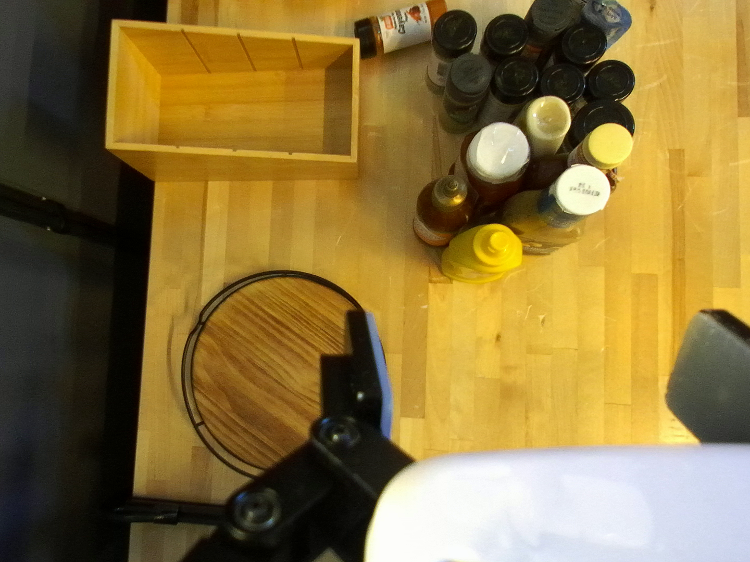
**Question:** If I add a logo on one half, which half keeps it off the white cap @ (500, 147), right or left?
**Answer:** left

**Question:** From which side should air be blown at the white cap @ (500, 147) to move it away from the photo's middle, right or left?
**Answer:** left

**Question:** To bring the wooden box @ (233, 104) to the middle of the view, should the viewport pan right or left?
**Answer:** left

